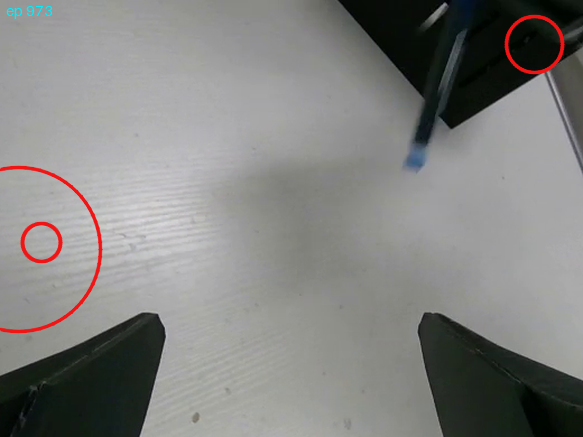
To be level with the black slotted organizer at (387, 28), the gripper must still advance 34.4 cm.
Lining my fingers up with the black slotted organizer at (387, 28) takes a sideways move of 8.1 cm to the right.
